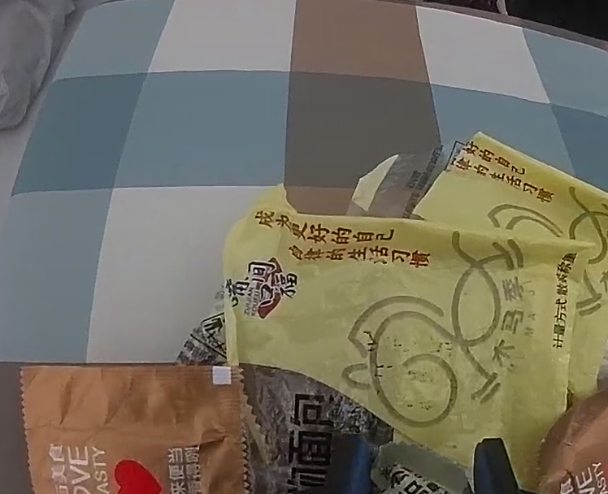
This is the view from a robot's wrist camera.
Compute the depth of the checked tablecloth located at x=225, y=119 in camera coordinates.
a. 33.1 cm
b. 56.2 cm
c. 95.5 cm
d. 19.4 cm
d

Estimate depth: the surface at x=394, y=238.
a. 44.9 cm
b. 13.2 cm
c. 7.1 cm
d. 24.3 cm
b

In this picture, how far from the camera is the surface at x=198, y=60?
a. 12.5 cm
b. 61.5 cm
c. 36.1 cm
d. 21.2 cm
d

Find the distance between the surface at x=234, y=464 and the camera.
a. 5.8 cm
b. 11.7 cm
b

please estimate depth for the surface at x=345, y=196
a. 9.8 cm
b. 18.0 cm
b

